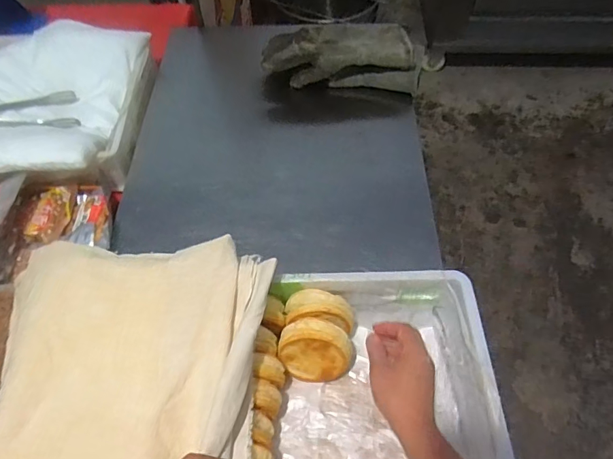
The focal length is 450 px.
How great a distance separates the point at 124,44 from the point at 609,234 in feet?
5.894

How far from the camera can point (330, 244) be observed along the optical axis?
2.771ft

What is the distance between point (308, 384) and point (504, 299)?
1223 mm

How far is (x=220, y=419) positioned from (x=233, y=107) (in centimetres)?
74.4

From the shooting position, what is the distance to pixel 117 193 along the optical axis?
0.903m

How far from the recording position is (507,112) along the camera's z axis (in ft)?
6.954

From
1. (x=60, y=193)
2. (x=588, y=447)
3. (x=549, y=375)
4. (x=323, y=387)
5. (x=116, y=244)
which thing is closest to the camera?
(x=323, y=387)

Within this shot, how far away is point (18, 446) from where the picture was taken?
51.4 centimetres

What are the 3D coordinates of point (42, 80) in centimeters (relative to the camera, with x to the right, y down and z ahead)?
(-59.4, -33.4, 100.0)

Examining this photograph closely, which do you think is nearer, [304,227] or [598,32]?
[304,227]

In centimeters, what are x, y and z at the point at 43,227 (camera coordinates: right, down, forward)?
(-51.6, -0.5, 87.2)

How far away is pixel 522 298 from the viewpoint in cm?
164.3

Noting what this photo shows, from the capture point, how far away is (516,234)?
178.0cm

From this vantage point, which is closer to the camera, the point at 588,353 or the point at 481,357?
the point at 481,357

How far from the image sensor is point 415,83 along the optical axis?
38.32 inches

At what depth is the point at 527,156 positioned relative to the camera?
199.3 centimetres

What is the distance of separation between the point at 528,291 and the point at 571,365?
11.15 inches

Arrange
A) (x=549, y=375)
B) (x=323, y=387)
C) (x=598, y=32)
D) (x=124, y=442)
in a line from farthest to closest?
(x=598, y=32), (x=549, y=375), (x=323, y=387), (x=124, y=442)

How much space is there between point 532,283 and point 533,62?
48.56 inches

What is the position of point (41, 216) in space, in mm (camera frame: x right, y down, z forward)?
(-528, -25, 885)

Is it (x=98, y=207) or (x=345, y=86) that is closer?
(x=98, y=207)

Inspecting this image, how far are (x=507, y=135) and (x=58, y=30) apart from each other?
1816 mm

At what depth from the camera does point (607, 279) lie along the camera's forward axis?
5.434 feet
